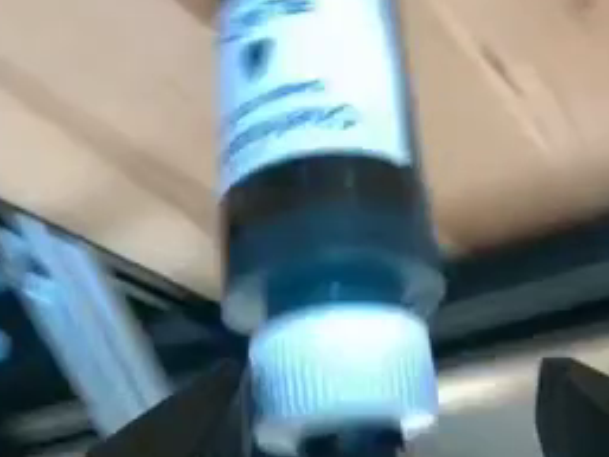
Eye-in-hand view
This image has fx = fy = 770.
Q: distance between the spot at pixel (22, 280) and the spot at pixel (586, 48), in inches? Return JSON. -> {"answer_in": 7.3}
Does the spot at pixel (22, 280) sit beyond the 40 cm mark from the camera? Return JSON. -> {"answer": false}
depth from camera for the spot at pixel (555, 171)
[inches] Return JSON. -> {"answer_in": 8.6}
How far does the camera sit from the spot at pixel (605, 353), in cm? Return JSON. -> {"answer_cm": 29.6}
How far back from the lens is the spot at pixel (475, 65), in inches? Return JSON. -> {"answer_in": 7.1}
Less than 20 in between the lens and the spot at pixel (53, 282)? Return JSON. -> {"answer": true}
